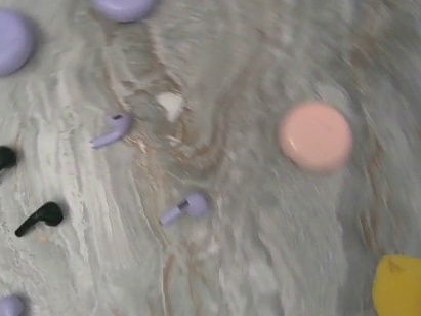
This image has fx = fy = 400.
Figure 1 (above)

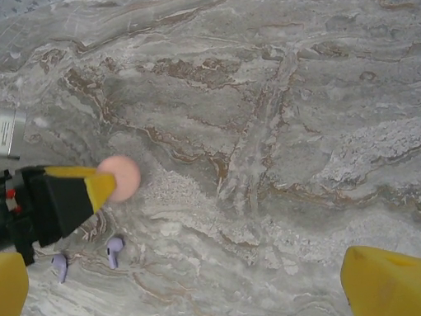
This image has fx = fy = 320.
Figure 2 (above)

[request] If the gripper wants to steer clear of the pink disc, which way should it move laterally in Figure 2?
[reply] right
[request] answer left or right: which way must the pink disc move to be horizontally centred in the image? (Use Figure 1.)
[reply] left
